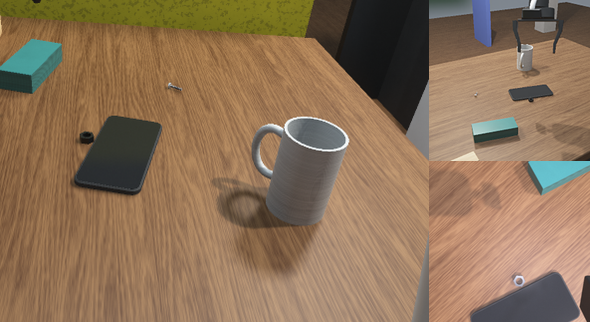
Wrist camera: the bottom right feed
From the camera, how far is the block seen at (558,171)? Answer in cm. 27.5 cm
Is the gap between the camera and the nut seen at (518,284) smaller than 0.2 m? no
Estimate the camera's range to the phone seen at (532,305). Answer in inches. 10.9 in
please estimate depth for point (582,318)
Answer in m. 0.277 m
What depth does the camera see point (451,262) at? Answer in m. 0.302 m
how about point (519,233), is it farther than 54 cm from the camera no
